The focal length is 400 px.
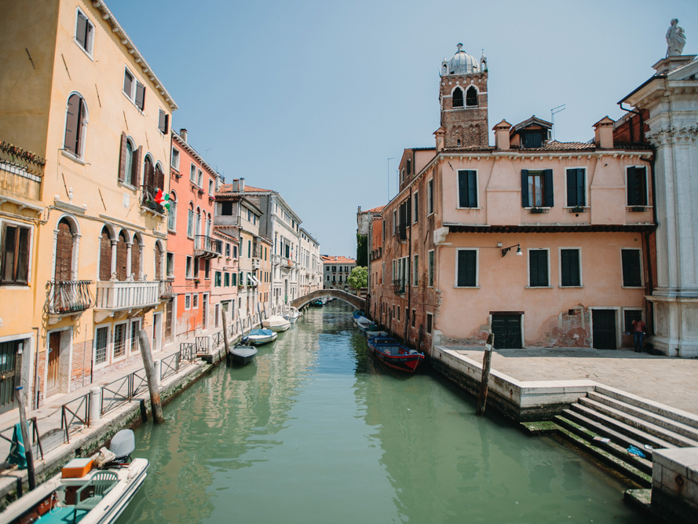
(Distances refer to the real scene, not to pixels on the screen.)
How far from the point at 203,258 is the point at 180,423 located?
36.4 ft

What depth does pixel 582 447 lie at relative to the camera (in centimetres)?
805

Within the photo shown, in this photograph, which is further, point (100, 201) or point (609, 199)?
point (609, 199)

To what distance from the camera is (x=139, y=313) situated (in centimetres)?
1325

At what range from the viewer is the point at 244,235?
26.4 meters

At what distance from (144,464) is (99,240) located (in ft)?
21.3

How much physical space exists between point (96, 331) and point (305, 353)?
11.3 metres

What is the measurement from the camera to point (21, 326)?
314 inches

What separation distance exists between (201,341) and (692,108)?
1980cm

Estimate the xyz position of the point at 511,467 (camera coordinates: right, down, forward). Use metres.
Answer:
(3.16, 3.98, 7.79)

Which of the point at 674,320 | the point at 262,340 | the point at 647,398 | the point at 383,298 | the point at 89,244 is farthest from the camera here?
the point at 383,298

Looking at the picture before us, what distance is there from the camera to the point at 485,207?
14615 mm

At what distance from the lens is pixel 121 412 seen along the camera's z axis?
8.70 m

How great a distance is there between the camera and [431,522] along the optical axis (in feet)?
20.4

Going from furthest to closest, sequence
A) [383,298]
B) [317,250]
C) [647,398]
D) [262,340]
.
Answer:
1. [317,250]
2. [383,298]
3. [262,340]
4. [647,398]

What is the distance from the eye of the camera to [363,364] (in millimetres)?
17872

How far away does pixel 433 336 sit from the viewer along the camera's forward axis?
49.6 ft

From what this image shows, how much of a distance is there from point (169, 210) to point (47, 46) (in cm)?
729

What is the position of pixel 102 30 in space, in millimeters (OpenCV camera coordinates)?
(-6556, -6163, 10721)

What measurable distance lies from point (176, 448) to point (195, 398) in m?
3.76

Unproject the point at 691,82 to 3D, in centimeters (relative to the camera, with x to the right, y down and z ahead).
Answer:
(1145, -599, 1337)

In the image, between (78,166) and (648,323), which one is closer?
(78,166)

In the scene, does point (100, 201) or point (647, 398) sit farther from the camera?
point (100, 201)
